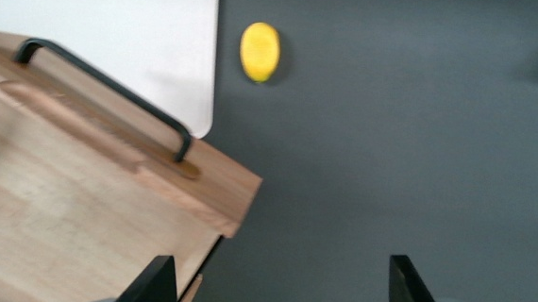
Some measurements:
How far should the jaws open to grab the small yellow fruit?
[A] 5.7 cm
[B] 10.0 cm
[A] 5.7 cm

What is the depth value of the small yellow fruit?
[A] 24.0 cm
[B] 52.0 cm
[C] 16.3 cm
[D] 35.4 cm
[B] 52.0 cm

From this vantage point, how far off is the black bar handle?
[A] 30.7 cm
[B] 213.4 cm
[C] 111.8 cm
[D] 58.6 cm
[A] 30.7 cm

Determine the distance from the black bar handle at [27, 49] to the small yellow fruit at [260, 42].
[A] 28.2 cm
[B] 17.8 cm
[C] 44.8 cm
[A] 28.2 cm

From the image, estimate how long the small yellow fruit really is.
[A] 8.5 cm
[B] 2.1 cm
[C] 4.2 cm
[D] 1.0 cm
[A] 8.5 cm

